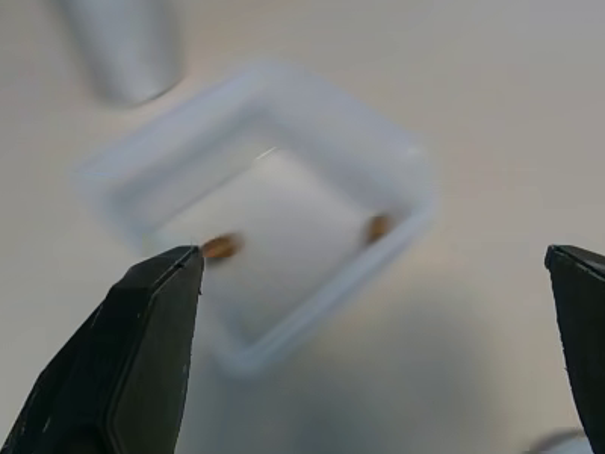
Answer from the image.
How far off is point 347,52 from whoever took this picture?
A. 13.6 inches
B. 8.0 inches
A

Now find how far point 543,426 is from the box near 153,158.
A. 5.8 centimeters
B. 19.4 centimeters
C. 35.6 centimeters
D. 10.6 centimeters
B

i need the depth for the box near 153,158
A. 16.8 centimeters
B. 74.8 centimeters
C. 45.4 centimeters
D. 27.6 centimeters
D

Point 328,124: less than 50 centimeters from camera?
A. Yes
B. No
A

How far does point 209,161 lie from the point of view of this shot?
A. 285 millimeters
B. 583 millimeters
A

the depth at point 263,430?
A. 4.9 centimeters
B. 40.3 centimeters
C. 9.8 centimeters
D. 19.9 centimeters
D

